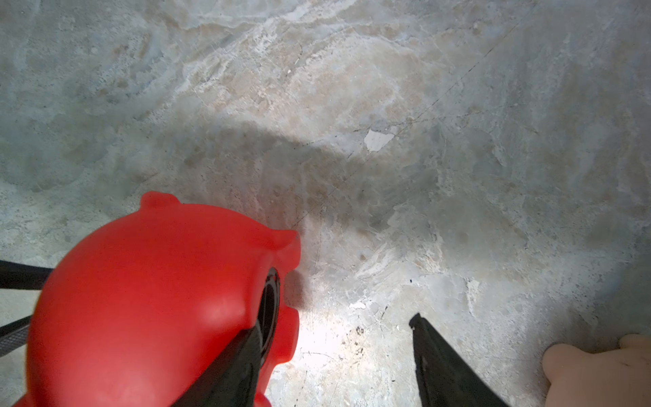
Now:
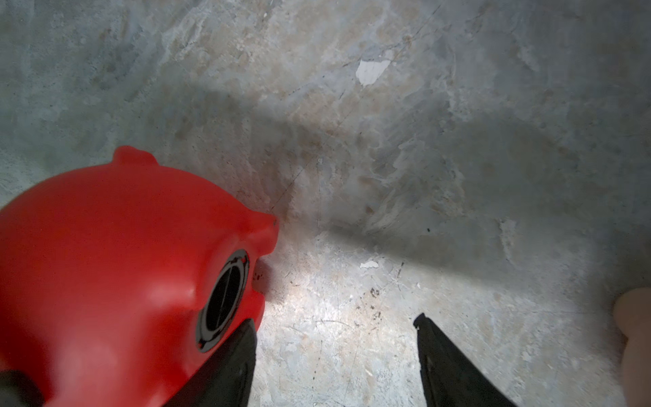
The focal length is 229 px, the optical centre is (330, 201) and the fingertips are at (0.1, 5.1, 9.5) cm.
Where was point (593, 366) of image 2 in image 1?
[525, 403]
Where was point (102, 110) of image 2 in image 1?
[106, 123]
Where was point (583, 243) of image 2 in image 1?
[525, 304]
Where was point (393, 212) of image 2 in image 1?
[383, 262]
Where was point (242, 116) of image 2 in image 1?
[255, 156]
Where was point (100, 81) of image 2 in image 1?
[107, 93]
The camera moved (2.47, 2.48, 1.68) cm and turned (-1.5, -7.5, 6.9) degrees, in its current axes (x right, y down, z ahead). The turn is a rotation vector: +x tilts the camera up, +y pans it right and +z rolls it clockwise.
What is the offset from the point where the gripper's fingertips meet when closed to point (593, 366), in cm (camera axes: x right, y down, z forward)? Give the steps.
Same point in image 1: (525, 403)
Lens distortion: small, but non-square pixels can throw off triangulation
Depth by eye ≈ 13.0 cm
Right of the camera ≈ 15.0 cm
Down from the camera ≈ 8.8 cm
From the fingertips = (right, down, depth) - fingertips = (15.0, 8.8, 13.0) - (0.1, 5.1, 9.5) = (14.9, 3.7, 3.5) cm
Between the fingers? no
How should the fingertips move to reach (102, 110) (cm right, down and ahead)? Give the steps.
Same point in image 1: (106, 123)
Lens distortion: small
Corrected for the turn = (106, 123) rotated by (1.5, 7.5, -6.9) degrees = (150, 148)
Parallax in x = 150 - 102 = 48 px
Pixels from centre = 150 - 330 = -180 px
Depth = (focal length * move right - pixels from centre * move ahead) / parallax = (229 * 2.47 - (-180) * 1.68) / 48 = (565.63 - (-302.4)) / 48 = 868.03 / 48 = 18.1 cm
Right of the camera ≈ -18.1 cm
Down from the camera ≈ -6.7 cm
From the fingertips = (right, down, depth) - fingertips = (-18.1, -6.7, 18.1) - (0.1, 5.1, 9.5) = (-18.2, -11.8, 8.6) cm
Between the fingers? no
